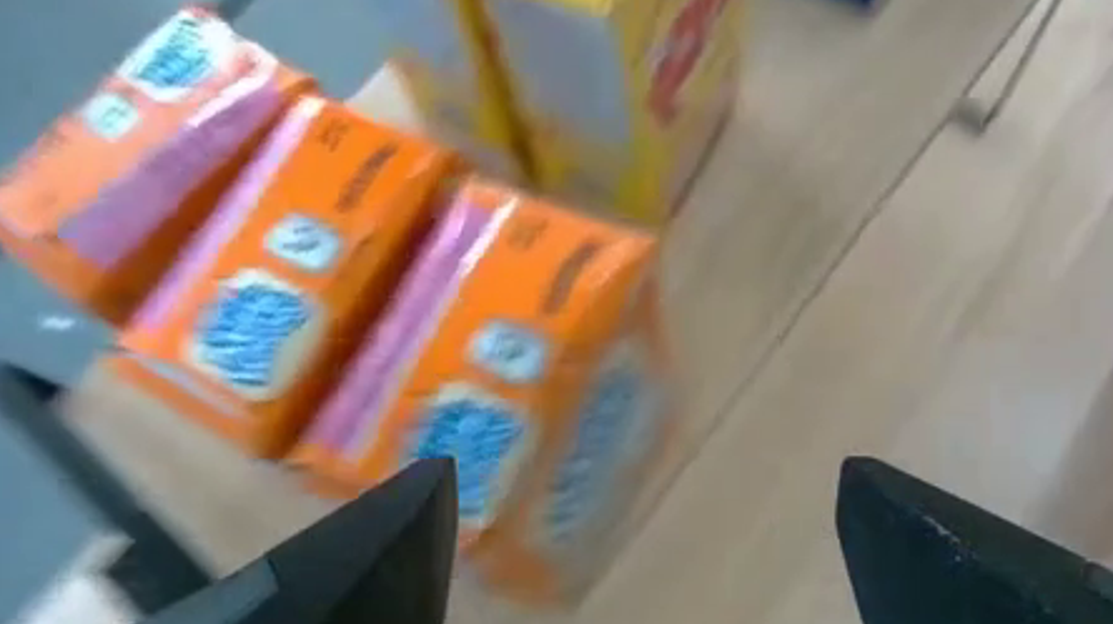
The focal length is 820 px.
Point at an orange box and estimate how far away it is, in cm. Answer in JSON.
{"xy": [241, 337], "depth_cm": 14.8}
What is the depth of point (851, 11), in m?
0.31
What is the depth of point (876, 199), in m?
0.28
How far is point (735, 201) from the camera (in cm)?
28.8
